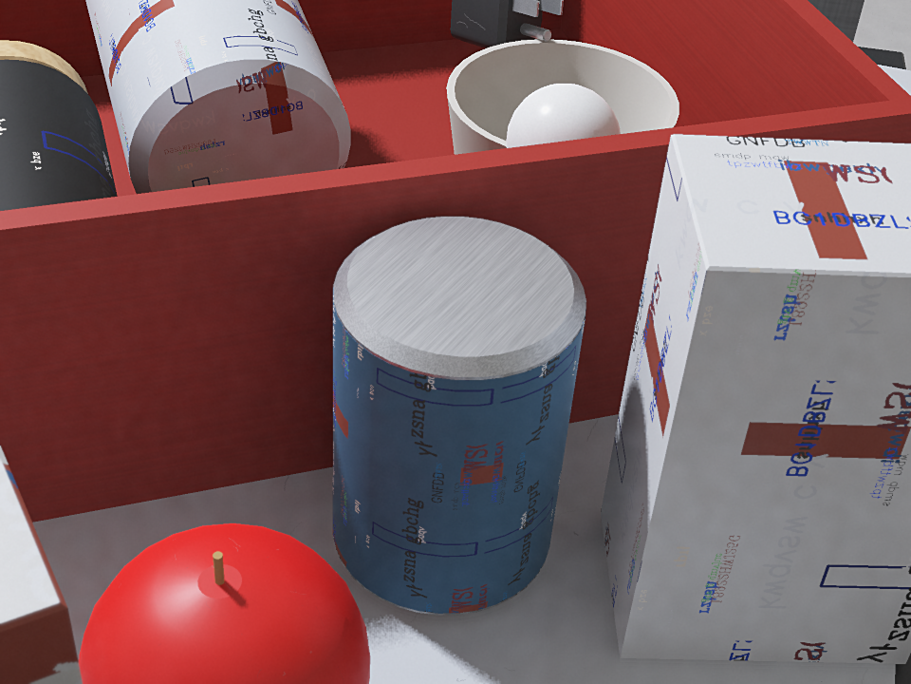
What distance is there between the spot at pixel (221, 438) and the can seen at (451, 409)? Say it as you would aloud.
Twelve centimetres
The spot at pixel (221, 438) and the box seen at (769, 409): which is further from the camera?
The spot at pixel (221, 438)
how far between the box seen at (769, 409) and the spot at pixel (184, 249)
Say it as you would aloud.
Eighteen centimetres
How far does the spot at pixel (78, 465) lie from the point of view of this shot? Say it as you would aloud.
Forty-five centimetres
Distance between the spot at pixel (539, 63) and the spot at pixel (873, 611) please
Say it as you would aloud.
Twenty-six centimetres
